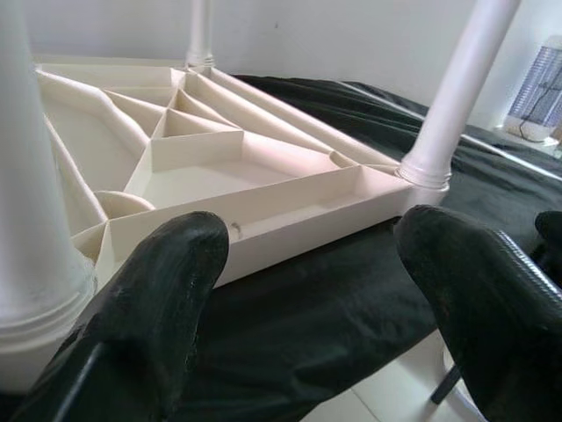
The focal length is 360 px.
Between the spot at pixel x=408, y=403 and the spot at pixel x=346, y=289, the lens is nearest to the spot at pixel x=346, y=289.
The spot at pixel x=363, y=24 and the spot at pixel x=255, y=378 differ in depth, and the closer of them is the spot at pixel x=255, y=378.
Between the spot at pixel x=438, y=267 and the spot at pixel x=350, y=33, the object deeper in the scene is the spot at pixel x=350, y=33.
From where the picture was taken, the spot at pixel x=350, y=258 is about 27.4 cm away.
